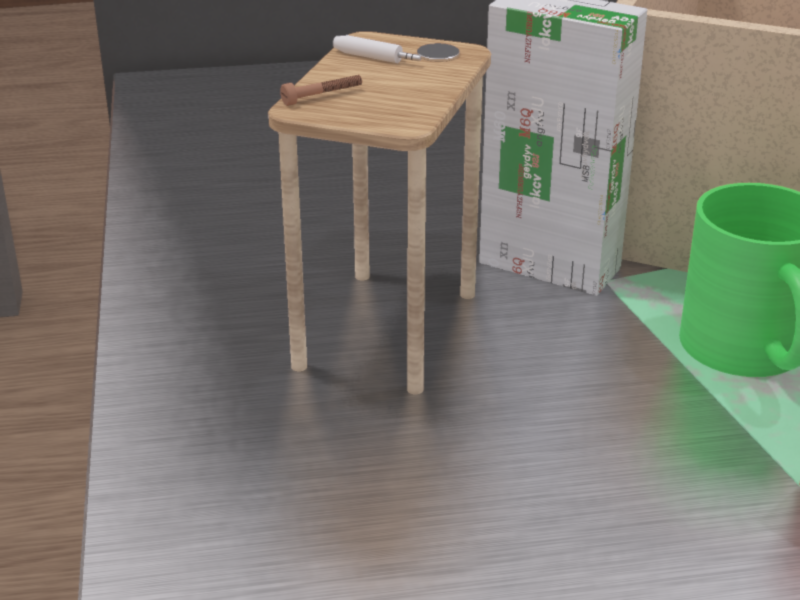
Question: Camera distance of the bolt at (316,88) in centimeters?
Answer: 68.2 centimetres.

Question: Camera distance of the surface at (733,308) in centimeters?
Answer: 73.3 centimetres.

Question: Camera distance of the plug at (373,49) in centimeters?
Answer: 73.0 centimetres.

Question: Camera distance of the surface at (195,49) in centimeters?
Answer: 116.3 centimetres.

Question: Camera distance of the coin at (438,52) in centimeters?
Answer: 74.0 centimetres.

